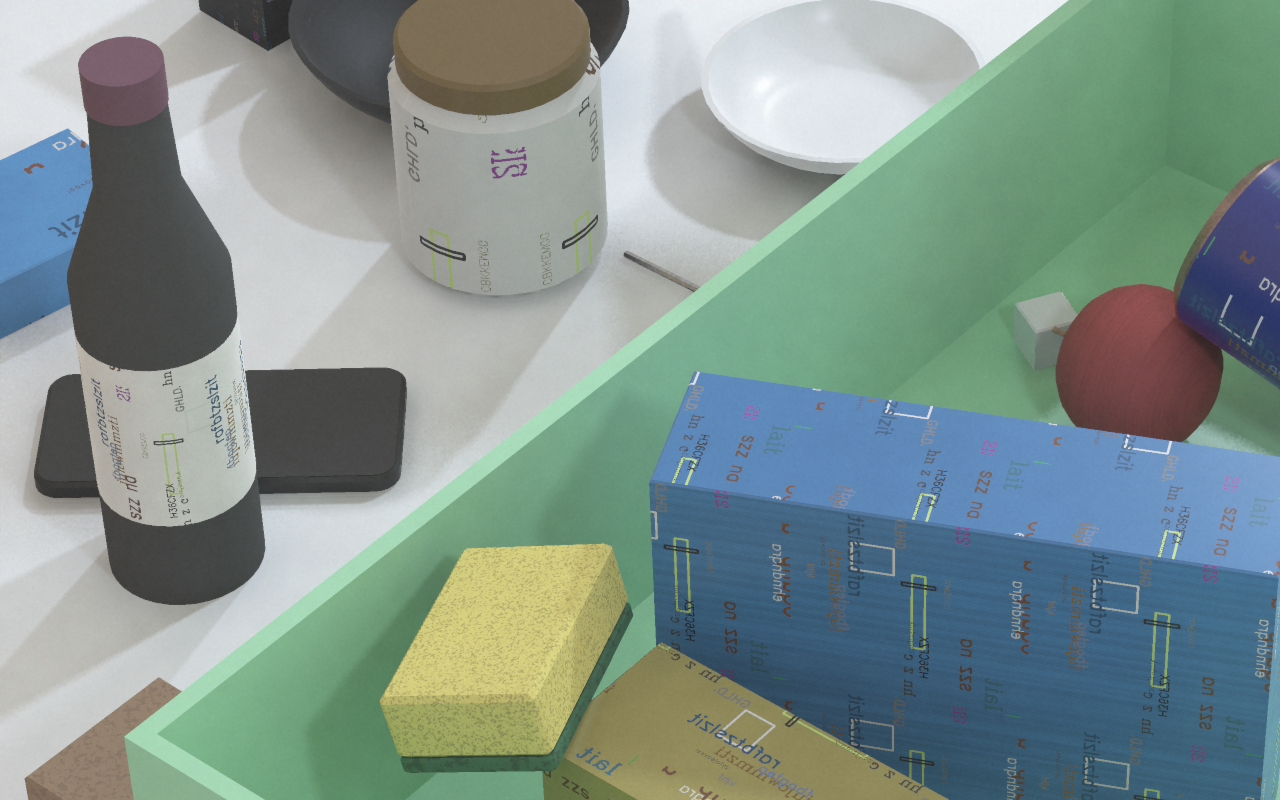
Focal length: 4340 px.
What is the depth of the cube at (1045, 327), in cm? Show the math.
Physical span ≈ 2.7 cm
Opposite edges: (1037, 297), (1055, 364)
Apparent span = √((1055 - 1037)² + (364 - 297)²) = 69 px
Depth = focal length · physical span / apparent span = 4340 · 2.7 / 69 = 169.8 cm
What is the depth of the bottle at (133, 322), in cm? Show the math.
Physical span ≈ 6.0 cm
Opposite edges: (74, 330), (237, 310)
Apparent span = √((237 - 74)² + (330 - 310)²) = 164 px
Depth = focal length · physical span / apparent span = 4340 · 6.0 / 164 = 158.8 cm
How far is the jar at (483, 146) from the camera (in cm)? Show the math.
Physical span ≈ 8.4 cm
Opposite edges: (394, 151), (603, 141)
Apparent span = √((603 - 394)² + (151 - 141)²) = 209 px
Depth = focal length · physical span / apparent span = 4340 · 8.4 / 209 = 174.4 cm
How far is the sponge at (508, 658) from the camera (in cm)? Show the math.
Physical span ≈ 6.3 cm
Opposite edges: (426, 618), (590, 699)
Apparent span = √((590 - 426)² + (699 - 618)²) = 183 px
Depth = focal length · physical span / apparent span = 4340 · 6.3 / 183 = 149.4 cm
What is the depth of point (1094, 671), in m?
1.45
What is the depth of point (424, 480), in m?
1.70
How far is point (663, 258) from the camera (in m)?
1.80
